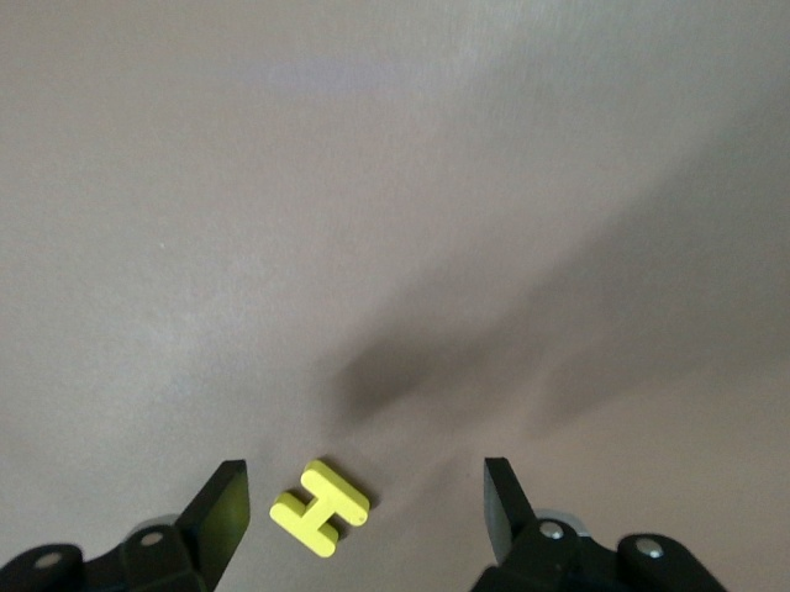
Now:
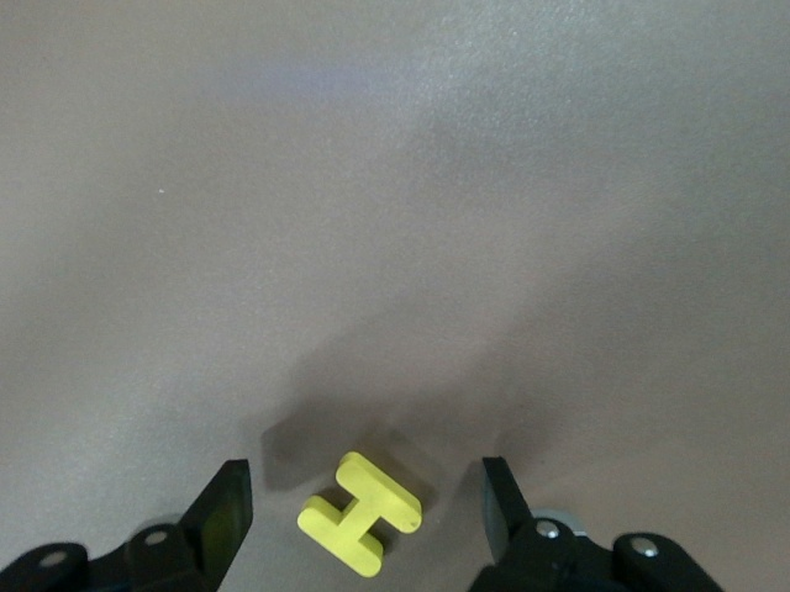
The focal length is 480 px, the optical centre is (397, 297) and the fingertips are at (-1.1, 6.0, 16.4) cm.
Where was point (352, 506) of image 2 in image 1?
[313, 503]
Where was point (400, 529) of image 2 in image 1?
[350, 522]
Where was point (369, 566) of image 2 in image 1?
[326, 549]
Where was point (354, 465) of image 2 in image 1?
[316, 472]
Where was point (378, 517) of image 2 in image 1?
[333, 512]
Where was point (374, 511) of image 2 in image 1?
[330, 507]
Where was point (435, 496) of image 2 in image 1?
[380, 497]
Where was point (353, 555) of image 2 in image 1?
[313, 540]
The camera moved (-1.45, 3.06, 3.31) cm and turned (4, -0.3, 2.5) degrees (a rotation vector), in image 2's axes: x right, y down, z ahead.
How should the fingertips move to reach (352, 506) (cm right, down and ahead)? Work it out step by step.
Same point in image 1: (313, 503)
Lens distortion: small
With the camera's turn undone = (313, 503) rotated by (-4, 0.3, -2.5) degrees = (323, 547)
Shift in y = 547 - 506 = 41 px
Pixels from centre = 547 - 297 = 250 px
Depth = (focal length * move down - pixels from centre * move ahead) / shift = (480 * 3.06 - 250 * 3.31) / 41 = (1468.8 - 827.5) / 41 = 641.3 / 41 = 15.6 cm
Right of the camera = (x - centre x) * depth / focal length = (352 - 397) * 15.6 / 480 = -1.5 cm
Down from the camera = (y - centre y) * depth / focal length = (506 - 297) * 15.6 / 480 = 6.8 cm
Offset = (right, down, depth) - fingertips = (-1.5, 6.8, 15.6) - (-1.1, 6.0, 16.4) = (-0.4, 0.8, -0.8) cm
Between the fingers? yes
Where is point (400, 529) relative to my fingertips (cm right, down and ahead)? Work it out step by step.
Same point in image 1: (350, 522)
Lens distortion: small
With the camera's turn undone = (350, 522) rotated by (-4, 0.3, -2.5) degrees = (362, 566)
Shift in x = 362 - 400 = -38 px
Pixels from centre = 362 - 397 = -35 px
Depth = (focal length * move right - pixels from centre * move ahead) / shift = (480 * (-1.45) - (-35) * 3.31) / (-38) = (-696 - (-115.85)) / (-38) = -580.15 / (-38) = 15.3 cm
Right of the camera = (x - centre x) * depth / focal length = (400 - 397) * 15.3 / 480 = 0.1 cm
Down from the camera = (y - centre y) * depth / focal length = (529 - 297) * 15.3 / 480 = 7.4 cm
Offset = (right, down, depth) - fingertips = (0.1, 7.4, 15.3) - (-1.1, 6.0, 16.4) = (1.2, 1.4, -1.1) cm
Between the fingers? maybe
